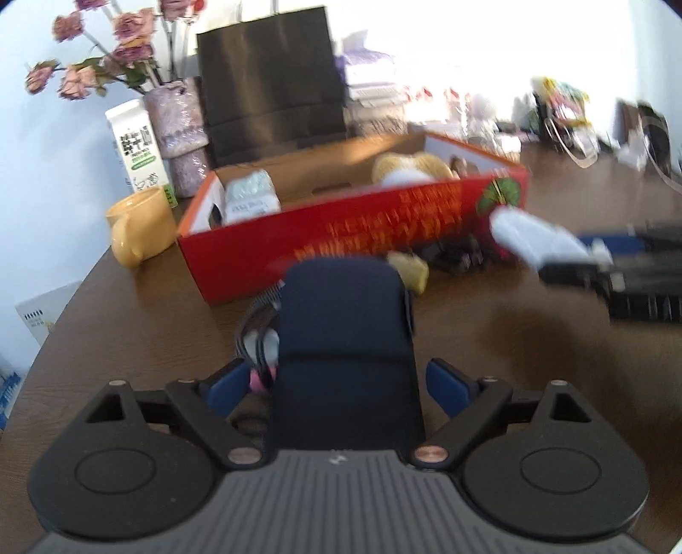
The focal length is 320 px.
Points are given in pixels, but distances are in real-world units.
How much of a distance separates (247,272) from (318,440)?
168 mm

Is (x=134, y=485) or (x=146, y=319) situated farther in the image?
(x=146, y=319)

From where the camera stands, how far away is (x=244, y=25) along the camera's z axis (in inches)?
16.51

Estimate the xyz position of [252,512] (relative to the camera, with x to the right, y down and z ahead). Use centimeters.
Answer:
(-1.4, 3.8, 4.2)

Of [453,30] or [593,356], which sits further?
[453,30]

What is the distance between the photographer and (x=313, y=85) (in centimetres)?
49.7

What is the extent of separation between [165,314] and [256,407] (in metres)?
0.152

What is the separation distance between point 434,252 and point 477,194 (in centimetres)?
6.7

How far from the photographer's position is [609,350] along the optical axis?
0.524 feet

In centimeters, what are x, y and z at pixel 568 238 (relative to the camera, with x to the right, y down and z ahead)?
(15.1, -3.0, 16.8)

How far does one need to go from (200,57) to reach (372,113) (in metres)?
0.347

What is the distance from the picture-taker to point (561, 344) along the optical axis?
176 mm

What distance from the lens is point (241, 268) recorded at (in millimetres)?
247

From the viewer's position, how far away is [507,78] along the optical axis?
61.9 centimetres

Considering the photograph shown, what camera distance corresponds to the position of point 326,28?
43.1 cm

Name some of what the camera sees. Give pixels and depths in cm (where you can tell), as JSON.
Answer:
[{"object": "navy pouch", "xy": [345, 341], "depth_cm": 14.2}, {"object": "cable", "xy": [241, 334]}]

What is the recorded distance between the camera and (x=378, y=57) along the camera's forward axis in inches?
18.34

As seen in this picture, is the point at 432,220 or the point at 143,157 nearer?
the point at 432,220
